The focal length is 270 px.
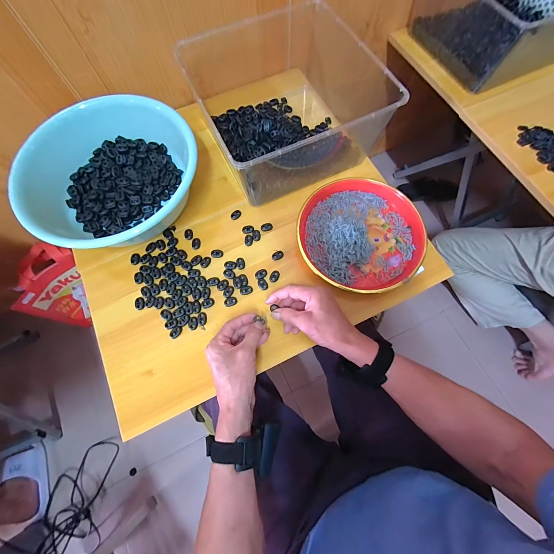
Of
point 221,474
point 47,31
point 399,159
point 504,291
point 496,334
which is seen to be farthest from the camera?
point 399,159

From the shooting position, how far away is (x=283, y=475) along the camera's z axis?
40.3cm

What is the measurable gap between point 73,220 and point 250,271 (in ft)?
1.085

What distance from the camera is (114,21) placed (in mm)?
415

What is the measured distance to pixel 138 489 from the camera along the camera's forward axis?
744 mm

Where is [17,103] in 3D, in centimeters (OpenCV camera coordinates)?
(-44.0, -29.4, 45.0)

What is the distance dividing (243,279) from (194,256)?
99 mm

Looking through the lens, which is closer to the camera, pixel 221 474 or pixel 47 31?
pixel 221 474

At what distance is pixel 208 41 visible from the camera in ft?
1.604

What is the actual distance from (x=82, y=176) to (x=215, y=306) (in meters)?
0.352

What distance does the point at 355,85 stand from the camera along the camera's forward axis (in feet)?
2.219

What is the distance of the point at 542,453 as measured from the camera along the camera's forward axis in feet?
0.958

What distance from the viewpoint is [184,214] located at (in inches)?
19.89

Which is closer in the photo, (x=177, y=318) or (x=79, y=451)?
(x=177, y=318)

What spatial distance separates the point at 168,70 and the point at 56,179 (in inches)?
11.36

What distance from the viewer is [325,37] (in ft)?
1.976

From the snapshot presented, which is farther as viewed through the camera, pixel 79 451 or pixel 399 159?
pixel 399 159

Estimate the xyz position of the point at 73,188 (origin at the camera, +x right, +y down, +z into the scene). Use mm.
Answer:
(-377, -164, 492)

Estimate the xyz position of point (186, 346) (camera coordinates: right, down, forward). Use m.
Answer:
(-0.145, 0.112, 0.429)

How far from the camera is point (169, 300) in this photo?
0.453 meters

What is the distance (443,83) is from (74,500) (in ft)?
4.440

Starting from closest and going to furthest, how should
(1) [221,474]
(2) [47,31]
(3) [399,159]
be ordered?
(1) [221,474] < (2) [47,31] < (3) [399,159]

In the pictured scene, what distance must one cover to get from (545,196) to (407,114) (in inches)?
22.54
